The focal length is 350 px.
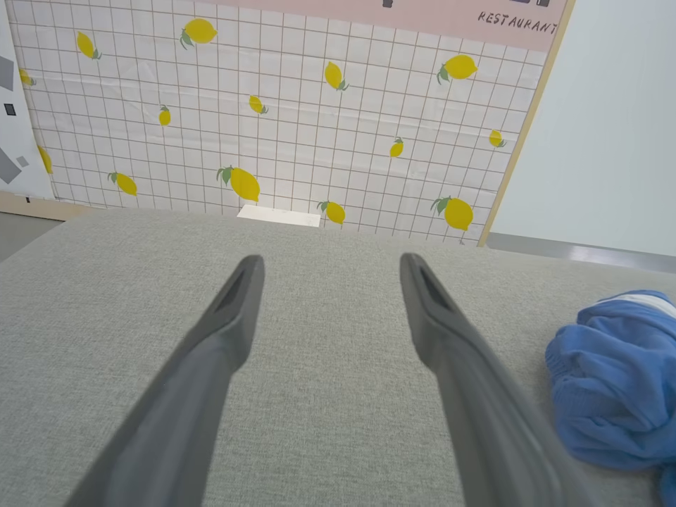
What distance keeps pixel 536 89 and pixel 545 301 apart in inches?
25.72

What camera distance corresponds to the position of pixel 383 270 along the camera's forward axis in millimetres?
371

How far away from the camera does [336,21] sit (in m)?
0.723

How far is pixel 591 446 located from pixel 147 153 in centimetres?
101.5

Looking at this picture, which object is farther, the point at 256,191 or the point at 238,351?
the point at 256,191

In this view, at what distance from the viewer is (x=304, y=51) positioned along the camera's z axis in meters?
0.752

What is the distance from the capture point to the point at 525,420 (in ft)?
0.211

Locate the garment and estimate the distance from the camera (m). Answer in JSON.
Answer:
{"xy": [636, 381], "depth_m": 0.200}

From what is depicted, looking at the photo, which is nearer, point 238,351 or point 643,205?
point 238,351

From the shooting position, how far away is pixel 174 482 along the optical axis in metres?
0.055

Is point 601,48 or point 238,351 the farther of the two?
point 601,48

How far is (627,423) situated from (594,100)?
1.062 metres

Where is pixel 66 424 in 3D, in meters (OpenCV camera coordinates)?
(-0.159, 0.101, 0.190)

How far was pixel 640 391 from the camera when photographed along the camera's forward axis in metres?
0.196

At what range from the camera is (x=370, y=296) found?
327mm

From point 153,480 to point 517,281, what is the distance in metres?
0.408

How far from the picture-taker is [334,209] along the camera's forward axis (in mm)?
960

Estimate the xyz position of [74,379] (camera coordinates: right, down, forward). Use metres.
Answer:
(-0.174, 0.084, 0.216)
